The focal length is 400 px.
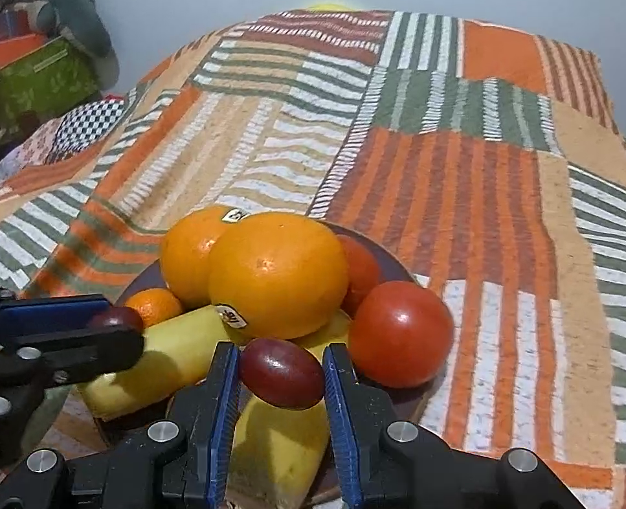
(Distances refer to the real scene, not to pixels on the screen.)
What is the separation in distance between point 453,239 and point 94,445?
25.6 centimetres

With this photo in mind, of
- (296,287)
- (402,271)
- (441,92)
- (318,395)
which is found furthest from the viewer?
(441,92)

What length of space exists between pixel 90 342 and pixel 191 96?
1.173 feet

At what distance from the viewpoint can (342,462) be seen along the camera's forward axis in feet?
0.259

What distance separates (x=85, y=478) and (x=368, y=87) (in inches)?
17.55

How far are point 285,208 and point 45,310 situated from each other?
0.696ft

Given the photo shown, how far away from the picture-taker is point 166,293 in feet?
0.709

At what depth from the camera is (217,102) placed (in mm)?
408

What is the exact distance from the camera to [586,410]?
0.162m

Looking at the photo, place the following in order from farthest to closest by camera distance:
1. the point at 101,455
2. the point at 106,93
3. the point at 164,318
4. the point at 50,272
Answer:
the point at 106,93 > the point at 50,272 > the point at 164,318 > the point at 101,455

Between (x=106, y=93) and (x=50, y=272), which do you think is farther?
(x=106, y=93)

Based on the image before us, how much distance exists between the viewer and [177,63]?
1.624 feet

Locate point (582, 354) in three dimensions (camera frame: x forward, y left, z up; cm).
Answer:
(18.6, -15.5, -5.6)

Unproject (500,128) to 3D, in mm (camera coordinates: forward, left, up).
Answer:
(357, -190, 125)

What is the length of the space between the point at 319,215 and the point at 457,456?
0.787 feet

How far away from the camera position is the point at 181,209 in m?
0.331

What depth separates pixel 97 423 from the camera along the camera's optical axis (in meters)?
0.175

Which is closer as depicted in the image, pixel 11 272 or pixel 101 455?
pixel 101 455

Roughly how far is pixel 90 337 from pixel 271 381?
0.066 m

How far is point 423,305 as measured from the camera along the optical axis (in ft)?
0.537

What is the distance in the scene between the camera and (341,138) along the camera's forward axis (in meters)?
0.378

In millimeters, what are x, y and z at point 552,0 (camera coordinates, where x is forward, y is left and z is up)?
(854, -736, 751)

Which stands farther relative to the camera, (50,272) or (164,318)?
(50,272)
